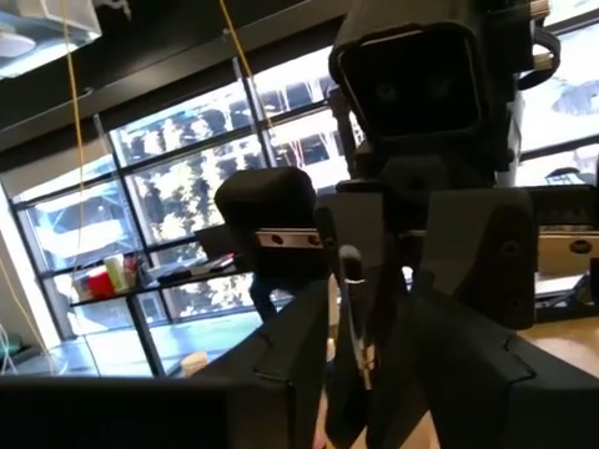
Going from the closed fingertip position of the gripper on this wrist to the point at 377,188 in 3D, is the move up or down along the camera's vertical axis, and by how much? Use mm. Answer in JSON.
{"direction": "up", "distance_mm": 34}

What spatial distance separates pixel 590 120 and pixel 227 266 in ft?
9.12

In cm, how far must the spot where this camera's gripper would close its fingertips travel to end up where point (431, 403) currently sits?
3.1

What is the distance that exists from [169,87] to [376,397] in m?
3.92

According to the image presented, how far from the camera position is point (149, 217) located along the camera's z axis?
4059 mm

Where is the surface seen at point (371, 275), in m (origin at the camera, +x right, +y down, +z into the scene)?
(0.024, 0.016, 0.130)

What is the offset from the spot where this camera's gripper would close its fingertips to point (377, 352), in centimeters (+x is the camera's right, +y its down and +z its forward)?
(0.4, 1.7, 0.7)

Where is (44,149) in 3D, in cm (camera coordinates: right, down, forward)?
(-252.4, -74.9, 420.0)

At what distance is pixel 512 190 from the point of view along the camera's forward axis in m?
0.12

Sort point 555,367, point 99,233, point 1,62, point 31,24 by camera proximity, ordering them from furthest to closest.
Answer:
1. point 99,233
2. point 1,62
3. point 31,24
4. point 555,367

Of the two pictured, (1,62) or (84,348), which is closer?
(1,62)

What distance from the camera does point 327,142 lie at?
334.3cm

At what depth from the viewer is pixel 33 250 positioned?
4.62 m

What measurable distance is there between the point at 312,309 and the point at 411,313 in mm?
31

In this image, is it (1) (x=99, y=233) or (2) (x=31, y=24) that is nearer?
(2) (x=31, y=24)

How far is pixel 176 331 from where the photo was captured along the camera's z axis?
402.9 cm

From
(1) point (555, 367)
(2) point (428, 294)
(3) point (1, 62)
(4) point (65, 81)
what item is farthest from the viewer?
(4) point (65, 81)

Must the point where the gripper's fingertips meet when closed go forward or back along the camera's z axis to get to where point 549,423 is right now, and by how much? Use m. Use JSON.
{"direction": "back", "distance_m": 0.062}

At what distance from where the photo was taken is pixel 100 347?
13.722 feet

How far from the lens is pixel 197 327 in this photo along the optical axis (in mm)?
3972

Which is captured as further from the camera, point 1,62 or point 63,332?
point 63,332

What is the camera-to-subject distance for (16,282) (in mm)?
4461

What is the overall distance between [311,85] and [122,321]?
3.02 m

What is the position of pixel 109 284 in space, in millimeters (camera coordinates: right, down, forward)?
(-1128, 363, 2491)

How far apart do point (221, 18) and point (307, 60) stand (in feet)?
2.47

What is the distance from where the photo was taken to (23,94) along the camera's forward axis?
3983 millimetres

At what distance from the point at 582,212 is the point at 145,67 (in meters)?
3.97
